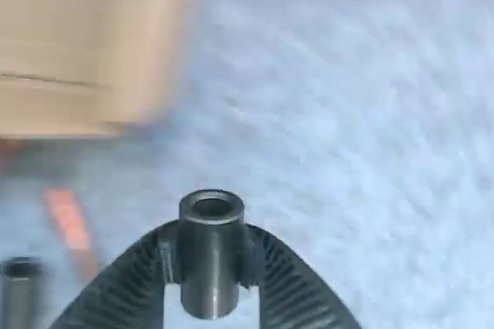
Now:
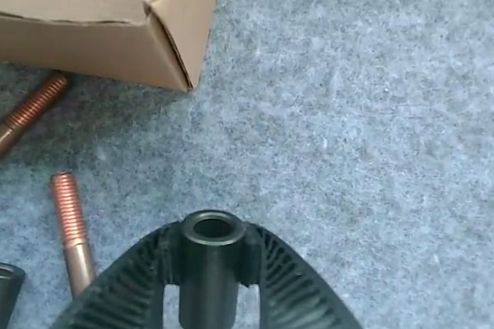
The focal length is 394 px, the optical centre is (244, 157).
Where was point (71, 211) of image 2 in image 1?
[73, 226]
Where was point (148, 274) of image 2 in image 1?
on the gripper
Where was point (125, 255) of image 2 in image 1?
on the gripper
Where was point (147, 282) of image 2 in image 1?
on the gripper
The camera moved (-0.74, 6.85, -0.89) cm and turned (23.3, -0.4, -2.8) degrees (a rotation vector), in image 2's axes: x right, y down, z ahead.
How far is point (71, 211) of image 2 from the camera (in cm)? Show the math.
In image 1: (73, 226)
Lens distortion: small
Without the rotation = (73, 226) rotated by (-23.3, 0.4, 2.8) degrees = (39, 404)
Shift in y = 404 - 211 = 193 px
Pixels from centre = 404 - 157 = 247 px
Depth = (focal length × move down - pixels from centre × move ahead) / shift = (394 × 6.85 - 247 × (-0.89)) / 193 = (2698.9 - (-219.83)) / 193 = 2918.73 / 193 = 15.1 cm
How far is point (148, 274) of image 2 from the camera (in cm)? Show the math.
In image 1: it moves with the camera, so can't triangulate
Depth by eye ≈ 9.8 cm
